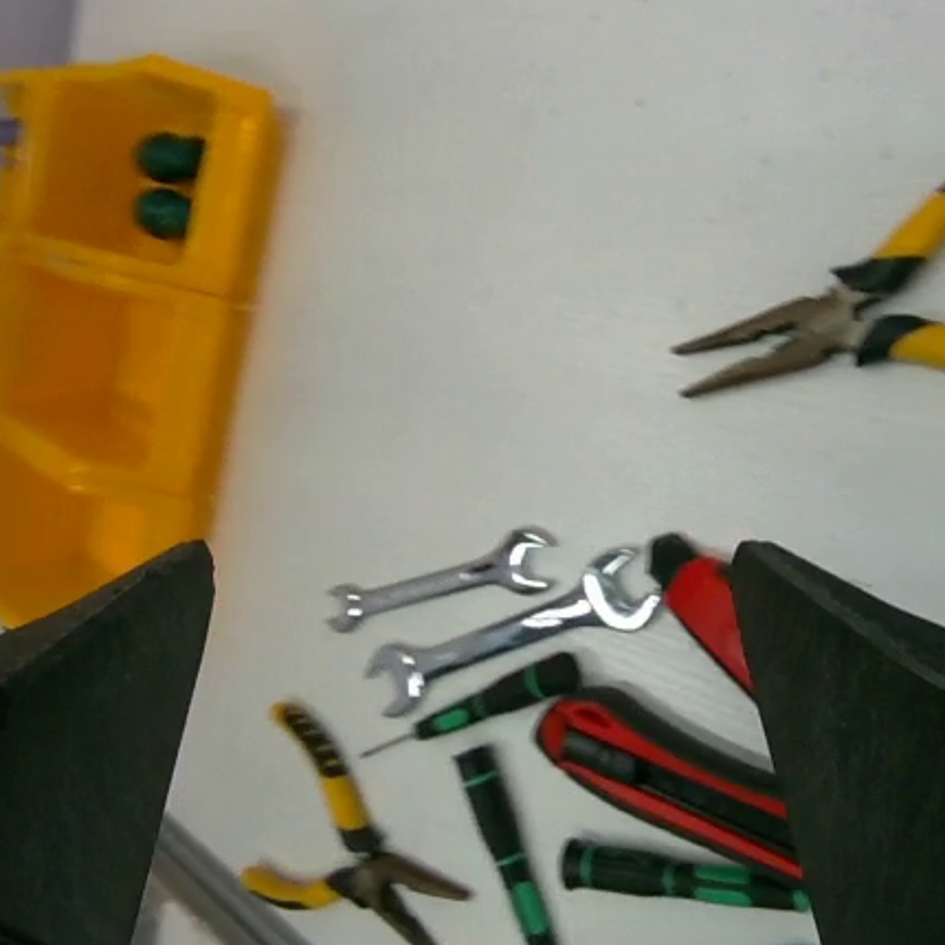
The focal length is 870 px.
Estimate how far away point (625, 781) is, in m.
0.322
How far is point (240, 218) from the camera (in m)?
0.498
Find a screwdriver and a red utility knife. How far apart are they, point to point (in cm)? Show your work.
Screwdriver: at (548, 677), depth ≈ 35.5 cm
Red utility knife: at (616, 748), depth ≈ 32.8 cm
Difference in the image plane ≈ 3.1 cm
Depth difference = 35.5 - 32.8 = 2.7 cm
Distance = √(difference in the image plane² + depth difference²) = √(3.1² + 2.7²) = 4.1 cm
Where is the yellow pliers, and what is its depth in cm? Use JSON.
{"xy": [827, 324], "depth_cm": 29.5}
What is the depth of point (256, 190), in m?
0.505
